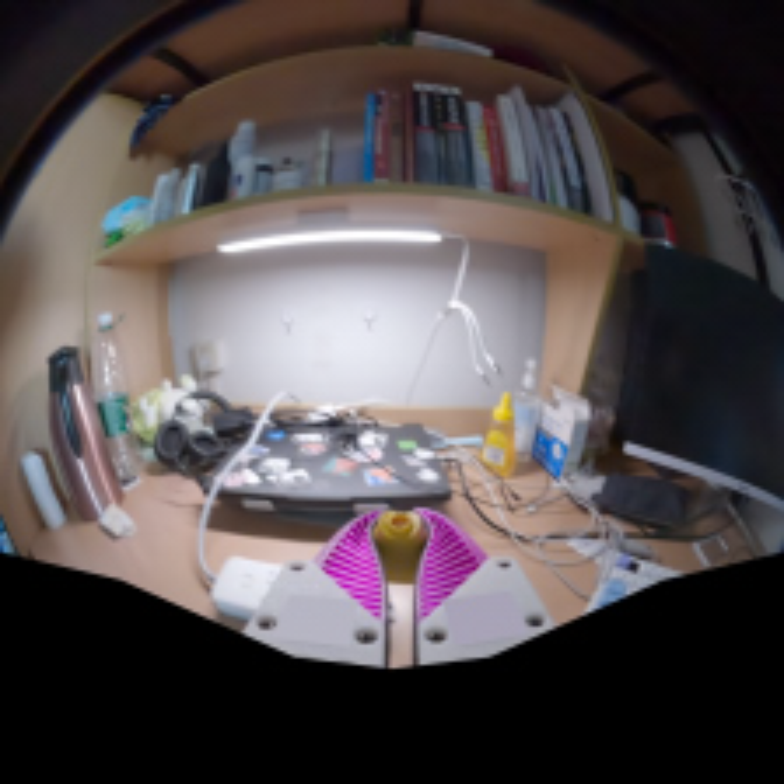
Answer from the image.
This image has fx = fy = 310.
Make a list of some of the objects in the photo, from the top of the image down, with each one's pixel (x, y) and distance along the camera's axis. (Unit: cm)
1. book: [498, 166], 37.2 cm
2. black headphones: [173, 446], 48.1 cm
3. yellow glue bottle: [498, 453], 51.9 cm
4. black laptop with stickers: [341, 467], 44.3 cm
5. yellow glue bottle: [400, 537], 12.6 cm
6. white power strip: [239, 589], 23.1 cm

